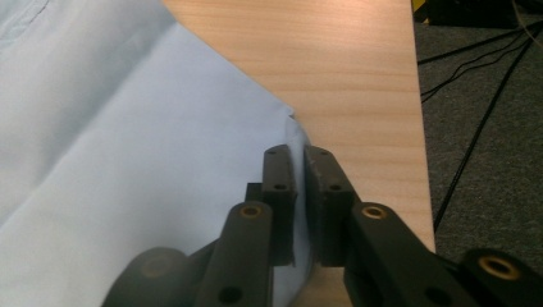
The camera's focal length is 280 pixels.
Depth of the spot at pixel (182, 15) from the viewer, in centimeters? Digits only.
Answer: 15.6
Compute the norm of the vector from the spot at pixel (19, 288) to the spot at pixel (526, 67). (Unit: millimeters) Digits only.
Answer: 1356
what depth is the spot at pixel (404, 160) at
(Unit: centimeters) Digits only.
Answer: 11.8
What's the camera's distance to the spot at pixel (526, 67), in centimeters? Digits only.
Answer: 96.5
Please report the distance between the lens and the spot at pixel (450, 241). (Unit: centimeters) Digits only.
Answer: 75.8
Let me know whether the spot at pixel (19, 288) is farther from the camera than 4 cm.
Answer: yes
